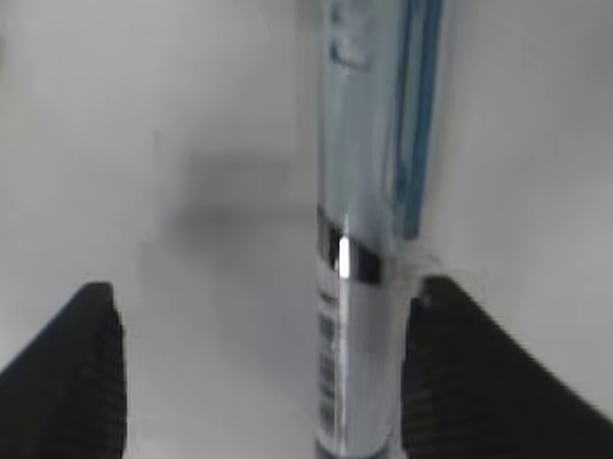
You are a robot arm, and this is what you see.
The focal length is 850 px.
Prompt: how far away is pixel <201, 93> from the camera in this shot
I need it in centimetres.
Response: Approximately 11.9cm.

Prompt: Tell me the distance from the viewpoint to the blue pen at <356, 246>. I need it in centimetres.
Response: Approximately 12.2cm.

Prompt: Report the point-to-point distance between the blue pen at <356, 246> and pixel <201, 93>. I need it in centimetres.
Response: Approximately 3.1cm.

Prompt: Camera distance of pixel <114, 183>, in centimetres?
Response: Approximately 12.7cm.

Prompt: Report the depth value at pixel <147, 37>. I need it in centimetres.
Response: Approximately 11.5cm.

